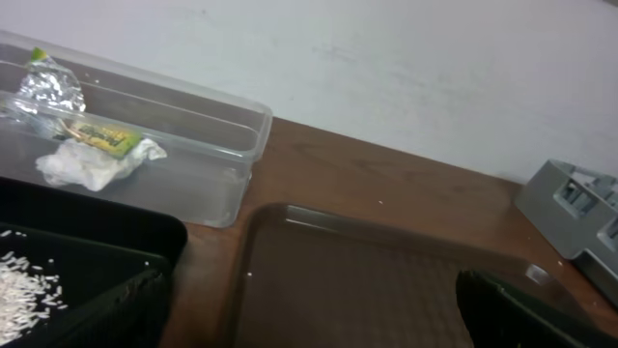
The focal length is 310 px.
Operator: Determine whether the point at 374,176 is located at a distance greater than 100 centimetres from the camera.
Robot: no
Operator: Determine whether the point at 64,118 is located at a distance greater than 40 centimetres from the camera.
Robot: no
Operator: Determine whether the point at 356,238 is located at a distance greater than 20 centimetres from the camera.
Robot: yes
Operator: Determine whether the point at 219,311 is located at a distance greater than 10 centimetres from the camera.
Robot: yes
